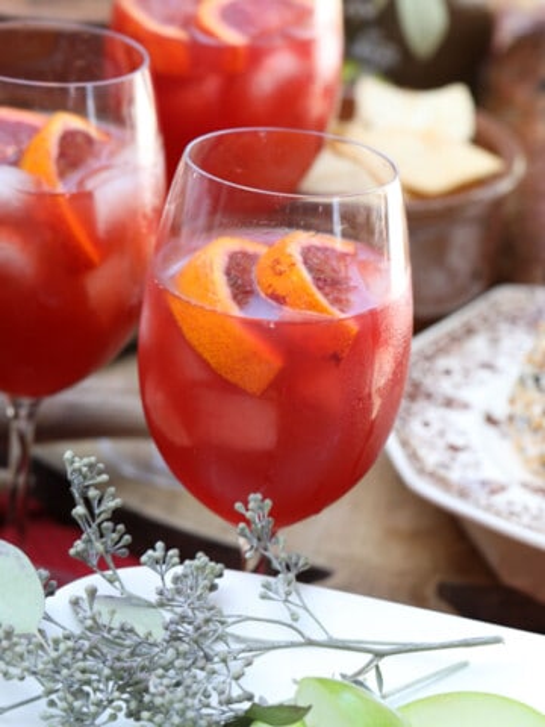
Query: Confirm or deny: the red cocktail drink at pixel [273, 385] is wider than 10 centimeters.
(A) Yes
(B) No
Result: B
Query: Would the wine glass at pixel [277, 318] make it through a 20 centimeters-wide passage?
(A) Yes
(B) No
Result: A
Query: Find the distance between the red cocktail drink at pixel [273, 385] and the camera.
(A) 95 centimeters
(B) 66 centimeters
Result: B
